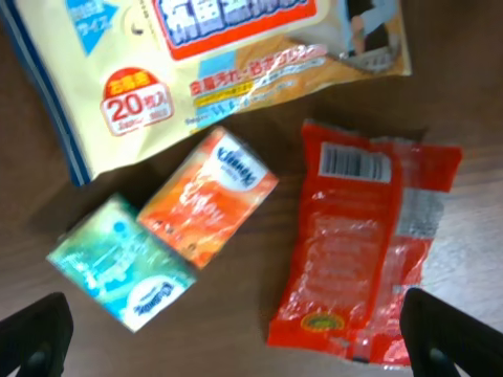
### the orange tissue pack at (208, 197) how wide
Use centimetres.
5.2

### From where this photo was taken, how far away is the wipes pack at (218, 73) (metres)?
0.192

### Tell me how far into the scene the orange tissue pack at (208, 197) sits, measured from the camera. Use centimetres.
20.5

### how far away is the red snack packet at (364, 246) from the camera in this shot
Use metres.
0.217

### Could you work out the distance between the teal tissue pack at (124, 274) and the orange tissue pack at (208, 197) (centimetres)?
6.9

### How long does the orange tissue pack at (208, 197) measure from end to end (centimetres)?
7.5

